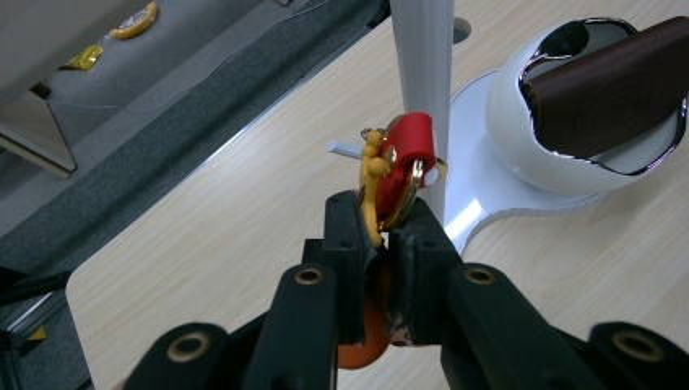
Of the two, the point at (567, 208) and the point at (252, 88), the farther is the point at (252, 88).
The point at (75, 60) lies at roughly 1.61 metres from the camera.
The estimated distance from the point at (567, 208) to the point at (62, 78) is 2.08 metres.
Along the camera's viewing axis, the point at (238, 364) is 0.06 metres out.
In this image, the depth of the point at (579, 121) is roughly 0.25 metres.
